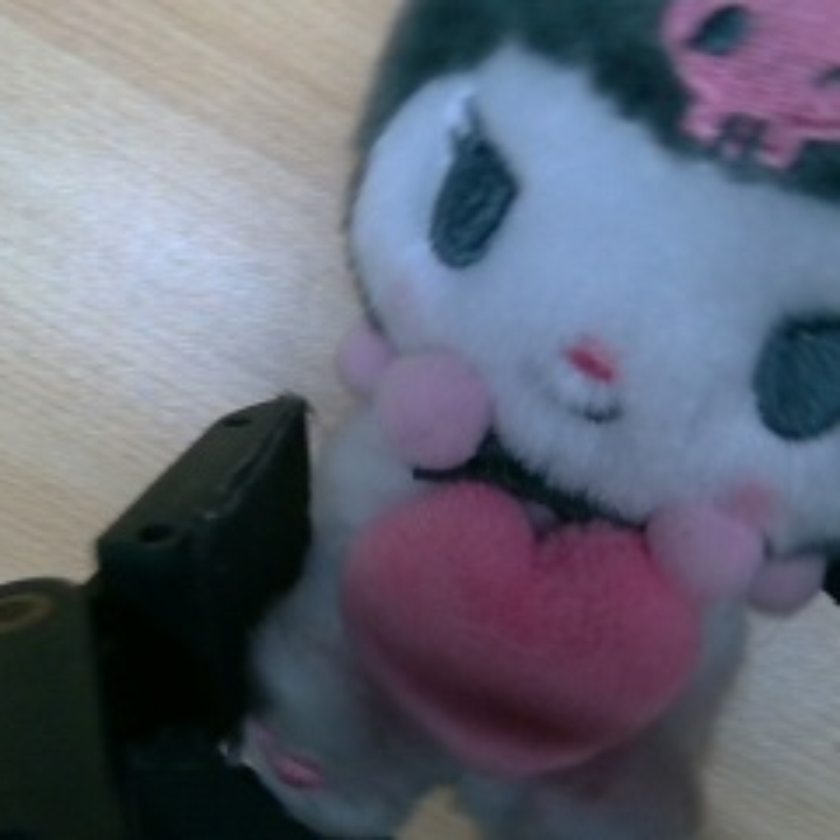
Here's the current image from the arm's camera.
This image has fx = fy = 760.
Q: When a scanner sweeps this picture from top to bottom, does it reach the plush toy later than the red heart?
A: No
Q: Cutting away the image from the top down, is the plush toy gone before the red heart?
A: Yes
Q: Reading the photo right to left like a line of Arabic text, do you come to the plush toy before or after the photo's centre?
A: Before
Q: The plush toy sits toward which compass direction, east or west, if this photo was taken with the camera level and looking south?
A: West
